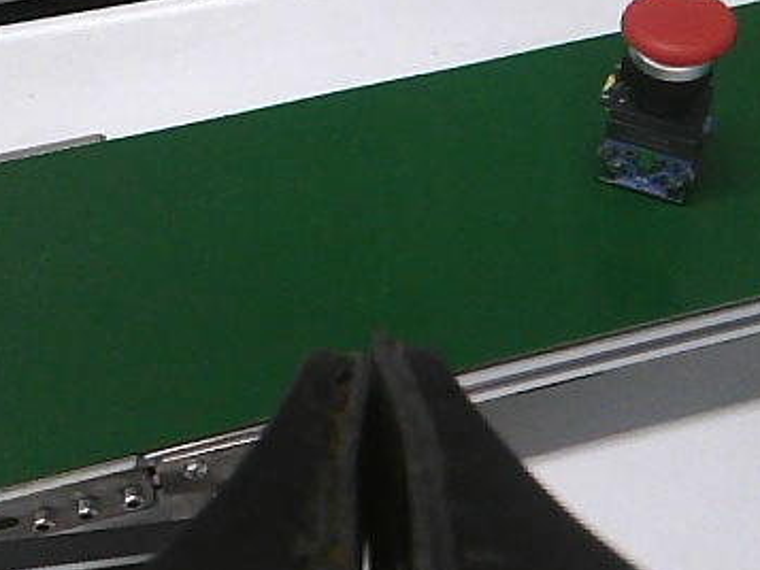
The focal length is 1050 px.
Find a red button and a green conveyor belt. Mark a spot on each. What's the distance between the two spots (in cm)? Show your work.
Red button: pixel (682, 26), depth ≈ 35.6 cm
Green conveyor belt: pixel (128, 296), depth ≈ 38.4 cm
Offset across the image ≈ 21.5 cm
Depth offset = 38.4 - 35.6 = 2.8 cm
Distance = √(offset across the image² + depth offset²) = √(21.5² + 2.8²) = 21.7 cm
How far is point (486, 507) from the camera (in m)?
0.078
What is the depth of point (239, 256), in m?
0.395
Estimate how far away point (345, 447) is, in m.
0.089
